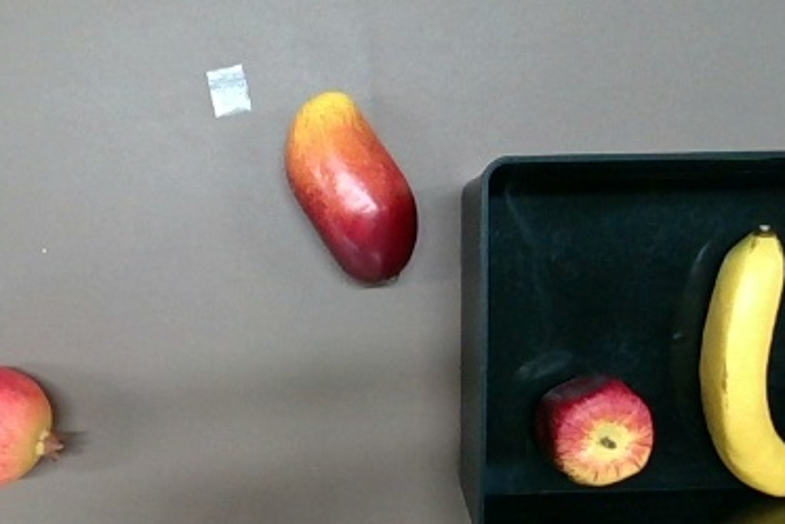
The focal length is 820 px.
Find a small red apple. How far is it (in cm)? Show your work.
Location: (596, 432)
Edges: (542, 448), (650, 412)
Apparent size = sqrt((650 - 542)^2 + (448 - 412)^2) = 114 px
Physical size: about 7.0 cm
Distance from the camera = focal length * physical size / apparent size = 820 * 7.0 / 114 = 50.4 cm
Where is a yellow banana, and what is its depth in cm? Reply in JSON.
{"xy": [760, 459], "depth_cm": 54.3}
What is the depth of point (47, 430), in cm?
53.4
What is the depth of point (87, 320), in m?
0.554
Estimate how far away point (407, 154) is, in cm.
53.8
